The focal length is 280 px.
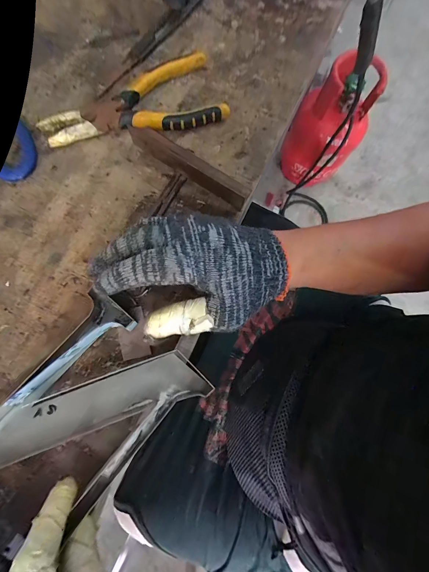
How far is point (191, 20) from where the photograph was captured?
32.4 cm

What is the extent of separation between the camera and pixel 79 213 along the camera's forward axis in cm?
27.7

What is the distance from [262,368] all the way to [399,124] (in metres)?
1.330

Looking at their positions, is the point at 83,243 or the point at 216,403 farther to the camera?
the point at 216,403

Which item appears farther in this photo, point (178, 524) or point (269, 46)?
point (178, 524)

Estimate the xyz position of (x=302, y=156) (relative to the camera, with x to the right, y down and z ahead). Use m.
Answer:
(0.305, -0.453, 0.975)

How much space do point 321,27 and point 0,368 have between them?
49.6cm

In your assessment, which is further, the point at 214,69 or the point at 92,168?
the point at 214,69

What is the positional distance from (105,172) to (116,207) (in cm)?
4.0

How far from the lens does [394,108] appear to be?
3.928 feet

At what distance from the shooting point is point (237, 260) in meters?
0.206

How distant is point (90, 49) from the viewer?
12.35 inches

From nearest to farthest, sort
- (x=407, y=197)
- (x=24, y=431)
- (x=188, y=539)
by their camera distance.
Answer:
1. (x=24, y=431)
2. (x=188, y=539)
3. (x=407, y=197)

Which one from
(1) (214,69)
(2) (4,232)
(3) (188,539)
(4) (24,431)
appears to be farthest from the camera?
(3) (188,539)

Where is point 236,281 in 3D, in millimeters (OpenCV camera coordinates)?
(16, -3, 207)

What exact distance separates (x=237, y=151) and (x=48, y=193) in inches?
7.82

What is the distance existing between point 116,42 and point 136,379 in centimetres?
36.8

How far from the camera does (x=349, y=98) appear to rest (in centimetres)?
81.1

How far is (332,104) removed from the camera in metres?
0.860

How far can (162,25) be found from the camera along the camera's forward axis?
1.028 ft

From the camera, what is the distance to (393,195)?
3.890 feet

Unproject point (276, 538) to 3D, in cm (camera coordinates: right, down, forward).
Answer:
(7.9, 32.1, 35.6)

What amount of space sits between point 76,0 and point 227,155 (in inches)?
10.28
